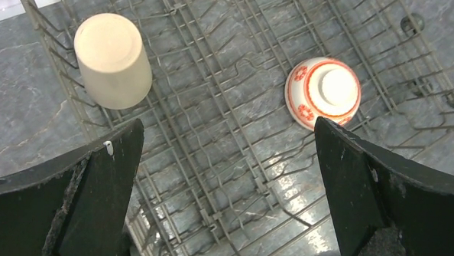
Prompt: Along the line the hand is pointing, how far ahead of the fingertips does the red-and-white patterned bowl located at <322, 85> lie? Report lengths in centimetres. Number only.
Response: 17.5

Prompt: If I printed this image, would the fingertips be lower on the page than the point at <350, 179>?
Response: no

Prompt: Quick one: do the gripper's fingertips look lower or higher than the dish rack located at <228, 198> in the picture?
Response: higher

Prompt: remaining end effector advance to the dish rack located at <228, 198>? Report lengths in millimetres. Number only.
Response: 64

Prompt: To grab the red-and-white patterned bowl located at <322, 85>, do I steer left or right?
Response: right

